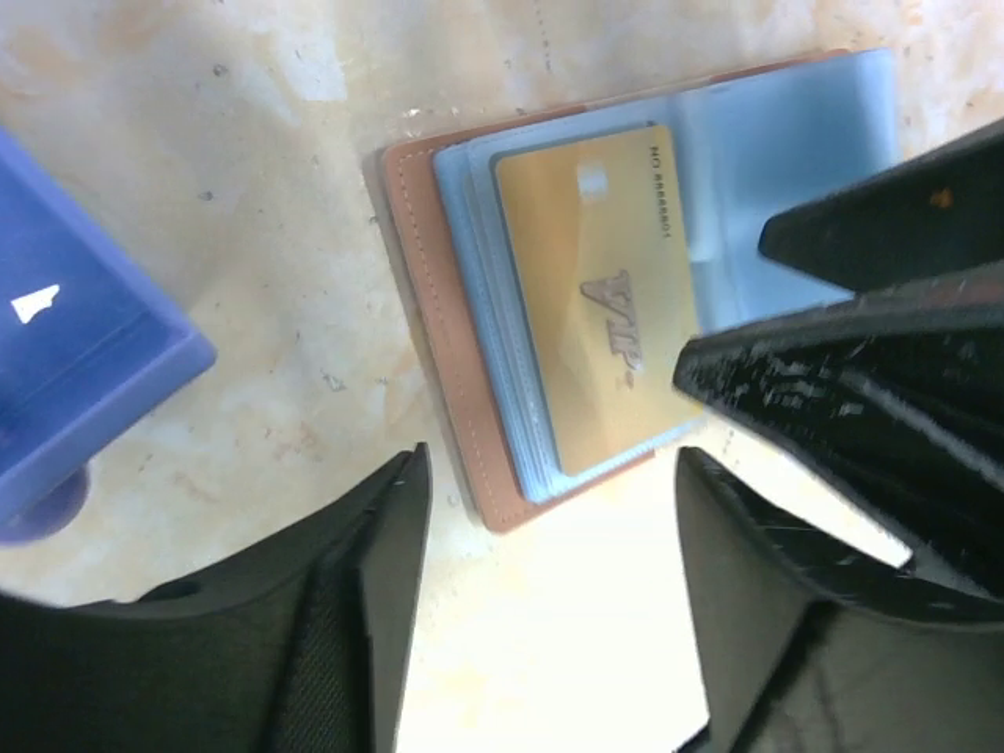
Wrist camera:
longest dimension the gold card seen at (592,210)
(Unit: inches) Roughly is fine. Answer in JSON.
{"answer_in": 3}
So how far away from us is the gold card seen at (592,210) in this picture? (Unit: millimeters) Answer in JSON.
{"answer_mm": 176}
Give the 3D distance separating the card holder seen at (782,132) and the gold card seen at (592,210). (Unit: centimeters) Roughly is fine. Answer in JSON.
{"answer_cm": 6}
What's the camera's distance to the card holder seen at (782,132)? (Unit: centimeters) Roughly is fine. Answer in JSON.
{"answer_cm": 19}
